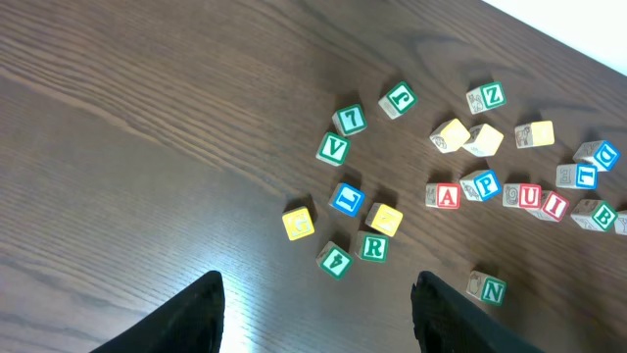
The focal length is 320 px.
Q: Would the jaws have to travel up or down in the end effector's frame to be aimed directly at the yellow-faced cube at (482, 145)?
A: Down
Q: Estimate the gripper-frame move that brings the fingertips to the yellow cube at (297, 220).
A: 21mm left, then 131mm down, then 233mm forward
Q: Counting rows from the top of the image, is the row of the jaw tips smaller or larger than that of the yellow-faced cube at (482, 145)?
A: Larger
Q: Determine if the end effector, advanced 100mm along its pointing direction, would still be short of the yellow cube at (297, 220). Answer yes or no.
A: Yes
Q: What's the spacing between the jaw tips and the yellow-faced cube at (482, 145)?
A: About 368mm
